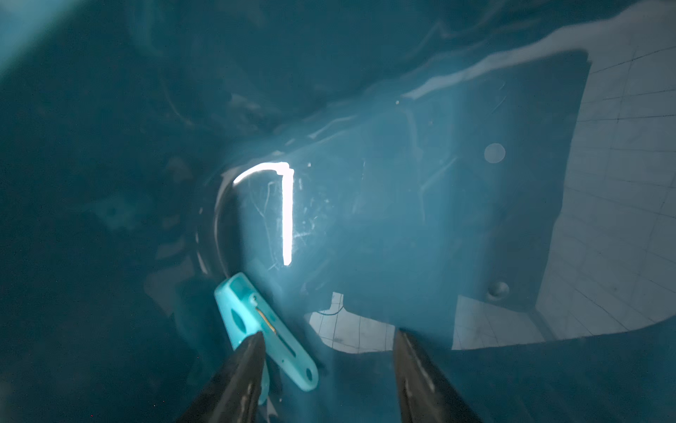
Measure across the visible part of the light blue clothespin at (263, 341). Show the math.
Real size ≈ 5.2 cm
Opposite edges: (218, 285), (300, 388)
Apparent size = √((300 - 218)² + (388 - 285)²) = 132 px
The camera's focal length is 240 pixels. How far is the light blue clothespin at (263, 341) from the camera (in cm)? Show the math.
Distance = focal length · real size / apparent size = 240 · 5.2 / 132 = 9.5 cm
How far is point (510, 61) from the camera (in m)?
0.068
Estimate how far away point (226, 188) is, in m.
0.093
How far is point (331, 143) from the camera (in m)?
0.083
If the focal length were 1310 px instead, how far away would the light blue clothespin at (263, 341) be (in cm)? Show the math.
Distance = focal length · real size / apparent size = 1310 · 5.2 / 132 = 51.6 cm
